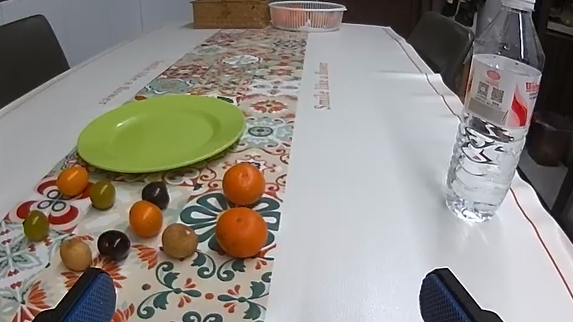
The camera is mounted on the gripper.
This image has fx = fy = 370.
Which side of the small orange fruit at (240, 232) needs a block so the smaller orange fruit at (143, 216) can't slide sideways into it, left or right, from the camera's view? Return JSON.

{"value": "left"}

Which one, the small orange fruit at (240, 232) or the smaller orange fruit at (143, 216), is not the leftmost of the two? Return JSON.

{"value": "the small orange fruit"}

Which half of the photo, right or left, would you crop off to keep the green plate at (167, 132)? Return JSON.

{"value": "right"}

